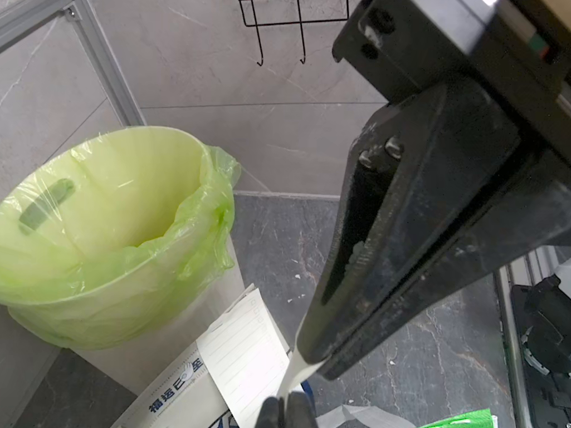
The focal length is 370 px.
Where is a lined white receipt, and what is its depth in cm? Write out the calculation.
Position in the image: (243, 354)
Edge pixels: (215, 383), (282, 347)
Size in the image = √((282 − 215)² + (383 − 347)²) = 76 px
Physical size ≈ 6.9 cm
Distance from the camera = focal length × physical size / size in the image = 370 × 6.9 / 76 = 33.6 cm
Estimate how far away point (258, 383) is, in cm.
34.6
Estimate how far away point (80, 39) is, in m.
0.700
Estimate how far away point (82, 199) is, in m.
0.522
